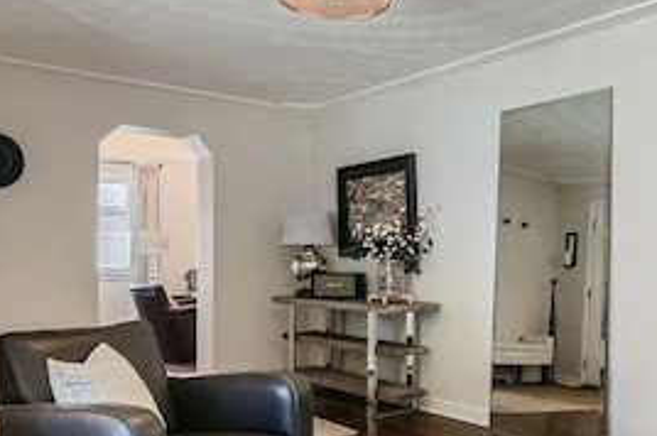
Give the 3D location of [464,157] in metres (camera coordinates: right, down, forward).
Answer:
(0.94, -0.41, 4.90)

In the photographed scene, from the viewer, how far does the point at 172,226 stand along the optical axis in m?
9.07

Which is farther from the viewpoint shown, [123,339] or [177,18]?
[177,18]

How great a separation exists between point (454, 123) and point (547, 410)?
2010 millimetres

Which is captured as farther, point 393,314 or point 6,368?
point 393,314

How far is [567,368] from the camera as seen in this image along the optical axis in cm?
416

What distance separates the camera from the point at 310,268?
20.1ft

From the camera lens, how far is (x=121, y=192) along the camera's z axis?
29.4ft

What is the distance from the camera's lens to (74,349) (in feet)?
9.22

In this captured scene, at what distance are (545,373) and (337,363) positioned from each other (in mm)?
2149

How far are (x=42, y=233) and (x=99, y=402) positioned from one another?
3.22m

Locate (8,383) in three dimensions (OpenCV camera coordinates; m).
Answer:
(-1.03, 0.55, 2.62)

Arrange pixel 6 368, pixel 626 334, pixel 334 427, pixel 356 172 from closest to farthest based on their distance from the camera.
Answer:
pixel 6 368
pixel 626 334
pixel 334 427
pixel 356 172

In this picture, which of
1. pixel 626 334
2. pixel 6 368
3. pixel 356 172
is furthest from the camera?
pixel 356 172

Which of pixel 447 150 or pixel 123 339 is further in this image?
pixel 447 150

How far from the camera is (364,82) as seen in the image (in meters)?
5.46

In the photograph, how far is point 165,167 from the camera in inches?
357

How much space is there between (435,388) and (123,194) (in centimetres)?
514

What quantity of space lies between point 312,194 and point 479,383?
2.47 m

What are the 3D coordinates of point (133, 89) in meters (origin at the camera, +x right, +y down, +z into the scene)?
(-1.40, -0.95, 5.77)

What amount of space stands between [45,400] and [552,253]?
2.83 metres

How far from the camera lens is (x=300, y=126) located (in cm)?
653

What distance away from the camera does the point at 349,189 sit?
598 cm
